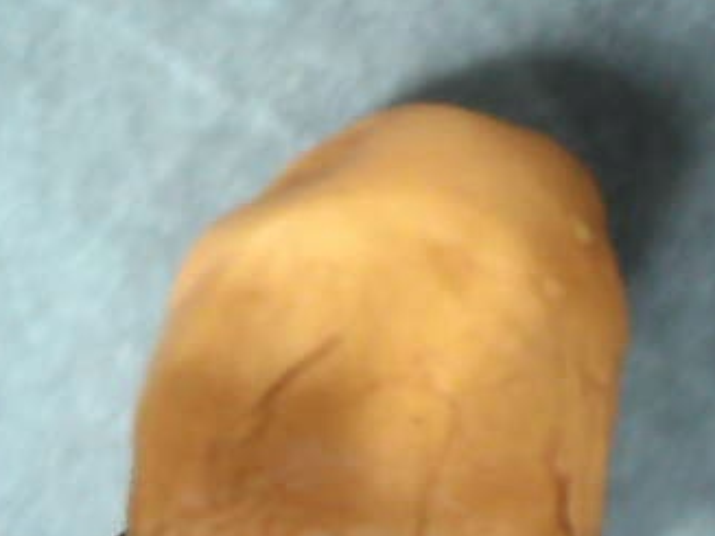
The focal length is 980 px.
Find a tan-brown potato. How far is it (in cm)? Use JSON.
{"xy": [377, 408], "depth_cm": 8.6}
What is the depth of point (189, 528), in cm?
8.9
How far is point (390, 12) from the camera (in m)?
0.12
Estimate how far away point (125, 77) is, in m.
0.13
